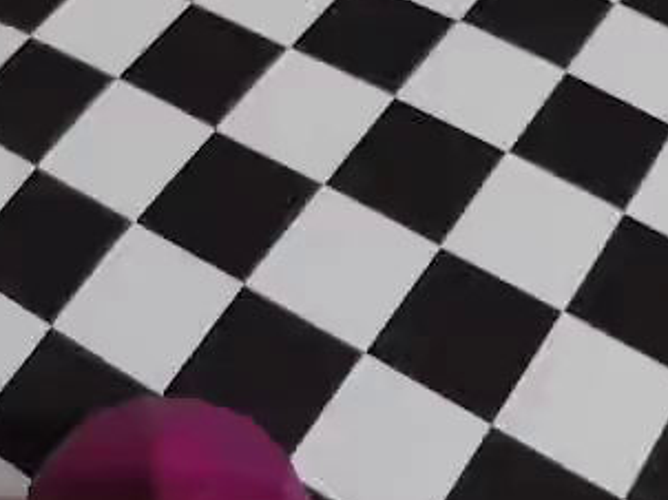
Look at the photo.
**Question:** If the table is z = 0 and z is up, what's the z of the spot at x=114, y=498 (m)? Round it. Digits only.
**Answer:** 0.03

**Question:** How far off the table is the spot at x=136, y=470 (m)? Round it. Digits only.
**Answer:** 0.03

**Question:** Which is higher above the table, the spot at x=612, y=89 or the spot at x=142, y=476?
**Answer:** spot at x=142, y=476

